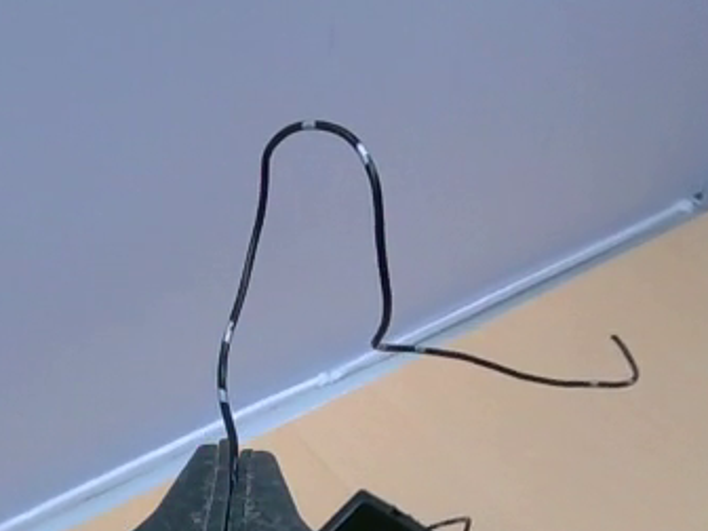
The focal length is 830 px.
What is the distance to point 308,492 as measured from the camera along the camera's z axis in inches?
27.38

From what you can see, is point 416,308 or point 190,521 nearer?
point 190,521

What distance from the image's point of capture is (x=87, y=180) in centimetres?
56.2

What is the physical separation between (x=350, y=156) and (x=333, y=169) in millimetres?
18

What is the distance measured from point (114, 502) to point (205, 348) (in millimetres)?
157

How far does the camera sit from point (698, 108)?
3.161 feet

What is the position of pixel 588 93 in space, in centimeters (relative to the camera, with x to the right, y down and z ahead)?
(22.1, -16.1, 83.9)

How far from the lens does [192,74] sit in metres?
0.57

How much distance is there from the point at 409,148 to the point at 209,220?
0.634 feet

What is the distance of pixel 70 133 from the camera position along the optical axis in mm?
539

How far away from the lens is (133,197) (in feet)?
1.94

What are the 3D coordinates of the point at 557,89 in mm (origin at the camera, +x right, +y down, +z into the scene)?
(185, -159, 808)

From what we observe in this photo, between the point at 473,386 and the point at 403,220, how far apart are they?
0.17 meters

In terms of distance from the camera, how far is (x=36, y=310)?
1.922 feet

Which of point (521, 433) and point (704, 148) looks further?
point (704, 148)

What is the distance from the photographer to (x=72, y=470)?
0.68 meters
